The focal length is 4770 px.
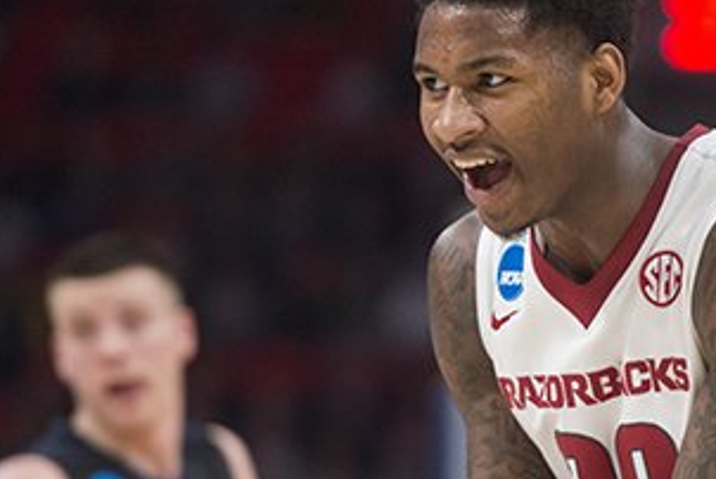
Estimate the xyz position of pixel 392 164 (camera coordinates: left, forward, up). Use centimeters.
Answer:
(-19, 2590, 41)

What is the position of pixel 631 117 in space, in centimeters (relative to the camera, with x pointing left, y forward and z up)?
(-38, 670, 17)

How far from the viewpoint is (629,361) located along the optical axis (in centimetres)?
652

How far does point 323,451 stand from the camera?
2343cm

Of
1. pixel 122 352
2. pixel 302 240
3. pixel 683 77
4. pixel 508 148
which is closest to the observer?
pixel 508 148

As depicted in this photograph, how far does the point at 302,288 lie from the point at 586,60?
18228 millimetres

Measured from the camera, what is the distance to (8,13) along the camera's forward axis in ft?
90.2

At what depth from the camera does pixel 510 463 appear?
7.25 m

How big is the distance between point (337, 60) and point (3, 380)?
4.71 metres

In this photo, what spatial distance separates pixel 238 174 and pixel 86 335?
606 inches

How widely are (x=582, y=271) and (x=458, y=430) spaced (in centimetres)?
1374

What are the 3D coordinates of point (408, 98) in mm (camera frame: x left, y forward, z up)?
(-289, 27078, 800)

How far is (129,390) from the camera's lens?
396 inches

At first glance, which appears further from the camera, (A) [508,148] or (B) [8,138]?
(B) [8,138]

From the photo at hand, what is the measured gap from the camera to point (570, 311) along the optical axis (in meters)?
6.71

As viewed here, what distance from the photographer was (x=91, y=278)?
33.6 ft

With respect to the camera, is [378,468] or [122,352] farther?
[378,468]

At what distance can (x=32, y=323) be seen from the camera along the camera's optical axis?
76.8 feet

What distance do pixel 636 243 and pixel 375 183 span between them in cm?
1923

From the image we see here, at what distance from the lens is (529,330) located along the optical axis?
270 inches

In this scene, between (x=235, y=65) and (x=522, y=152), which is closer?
(x=522, y=152)

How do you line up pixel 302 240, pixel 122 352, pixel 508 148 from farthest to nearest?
pixel 302 240
pixel 122 352
pixel 508 148

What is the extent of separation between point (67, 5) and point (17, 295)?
4027mm
